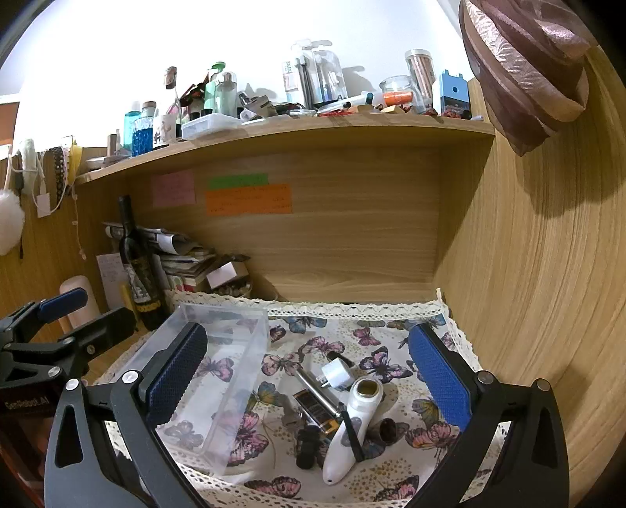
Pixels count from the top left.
Compute the depth of pixel (267, 245) in camera coordinates. Give it in cm.
Answer:
53.3
Which is nearer to the camera, would you say: pixel (435, 76) or pixel (285, 94)?
Answer:
pixel (435, 76)
Going by depth from the camera, is pixel (425, 189) the nearer one relative to pixel (457, 233)?
Answer:
No.
what is distance of pixel (371, 78) to the camera
Give it in cm.
Answer:
39.1
